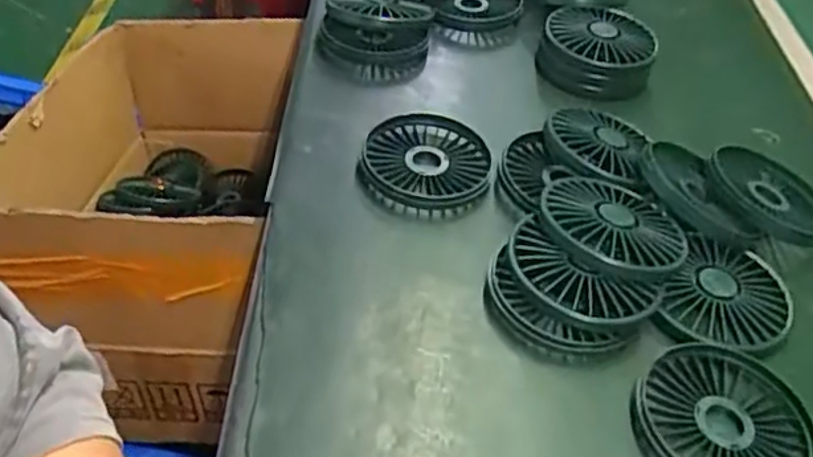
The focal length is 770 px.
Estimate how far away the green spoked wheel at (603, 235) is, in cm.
45.4
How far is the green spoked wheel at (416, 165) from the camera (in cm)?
51.9
